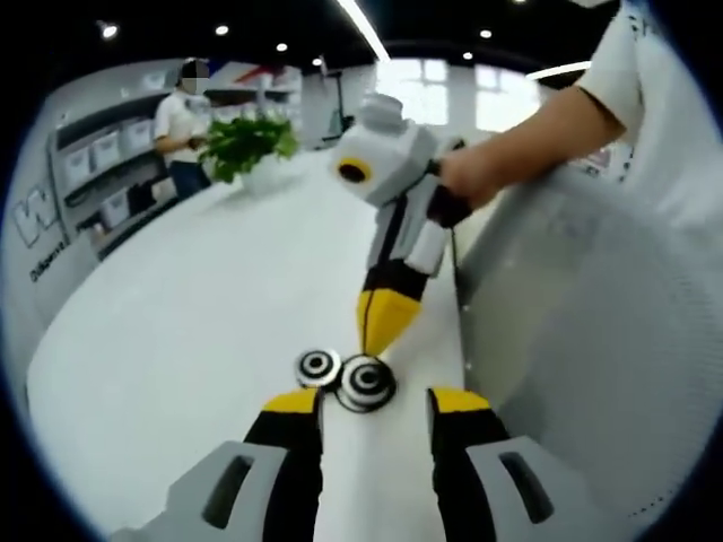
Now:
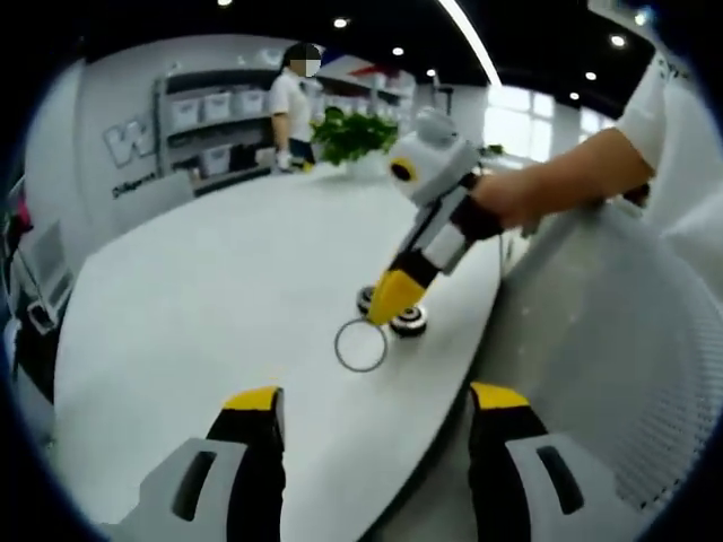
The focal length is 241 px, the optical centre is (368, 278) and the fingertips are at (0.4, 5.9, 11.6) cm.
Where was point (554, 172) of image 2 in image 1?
[517, 140]
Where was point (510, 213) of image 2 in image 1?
[478, 194]
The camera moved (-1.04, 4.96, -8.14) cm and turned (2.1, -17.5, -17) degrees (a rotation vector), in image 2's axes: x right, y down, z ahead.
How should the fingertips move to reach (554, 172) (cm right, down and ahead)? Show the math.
In image 1: (517, 140)
Lens distortion: noticeable, but triangulation still works here
Without the rotation = (517, 140) rotated by (-2.1, 17.5, 17) degrees = (691, 185)
Parallax in x = 691 - 554 = 137 px
Pixels from centre = 691 - 368 = 323 px
Depth = (focal length * move right - pixels from centre * move ahead) / parallax = (241 * (-1.04) - 323 * (-8.14)) / 137 = (-250.64 - (-2629.22)) / 137 = 2378.58 / 137 = 17.4 cm
Right of the camera ~ 19.0 cm
Down from the camera ~ -10.9 cm
Offset = (right, down, depth) - fingertips = (19.0, -10.9, 17.4) - (0.4, 5.9, 11.6) = (18.6, -16.8, 5.8) cm
Between the fingers? no
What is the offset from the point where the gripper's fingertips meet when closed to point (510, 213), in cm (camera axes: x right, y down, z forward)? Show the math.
In image 1: (478, 194)
Lens distortion: too large to triangulate
Estimated depth ~ 19.8 cm
Right of the camera ~ 13.7 cm
Down from the camera ~ -6.2 cm
Offset = (right, down, depth) - fingertips = (13.7, -6.2, 19.8) - (0.4, 5.9, 11.6) = (13.3, -12.1, 8.2) cm
Between the fingers? no
